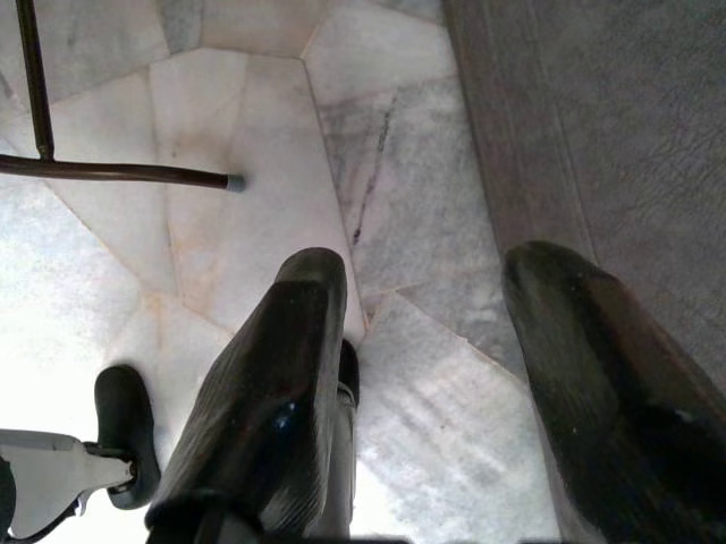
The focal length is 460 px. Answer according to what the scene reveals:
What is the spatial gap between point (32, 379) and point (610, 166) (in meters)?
0.774

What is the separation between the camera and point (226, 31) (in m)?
0.703

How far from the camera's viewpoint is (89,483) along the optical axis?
48.4 cm

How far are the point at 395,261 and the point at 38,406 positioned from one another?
55.6cm

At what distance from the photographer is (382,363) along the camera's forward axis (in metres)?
0.664

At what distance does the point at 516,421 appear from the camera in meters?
0.658

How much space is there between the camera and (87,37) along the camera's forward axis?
0.702 m

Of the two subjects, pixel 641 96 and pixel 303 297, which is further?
pixel 641 96

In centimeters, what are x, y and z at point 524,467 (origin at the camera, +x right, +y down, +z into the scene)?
(21.6, 27.9, 65.3)

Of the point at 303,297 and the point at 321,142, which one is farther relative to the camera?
the point at 321,142

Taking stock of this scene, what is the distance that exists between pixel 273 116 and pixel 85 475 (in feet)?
1.696

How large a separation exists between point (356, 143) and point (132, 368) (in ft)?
1.522

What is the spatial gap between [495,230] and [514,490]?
0.368 m

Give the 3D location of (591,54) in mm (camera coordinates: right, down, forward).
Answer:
(151, -147, 318)

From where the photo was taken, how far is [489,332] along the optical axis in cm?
66.7

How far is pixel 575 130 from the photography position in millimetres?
349

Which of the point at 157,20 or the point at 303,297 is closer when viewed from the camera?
the point at 303,297

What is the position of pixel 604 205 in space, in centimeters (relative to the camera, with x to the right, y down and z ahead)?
(16.4, -4.5, 32.8)

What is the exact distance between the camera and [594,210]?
340 millimetres

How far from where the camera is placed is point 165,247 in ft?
2.213

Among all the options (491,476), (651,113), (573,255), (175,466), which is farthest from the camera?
(491,476)

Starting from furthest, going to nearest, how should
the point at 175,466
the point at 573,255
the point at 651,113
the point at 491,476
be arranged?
the point at 491,476 > the point at 651,113 > the point at 573,255 > the point at 175,466
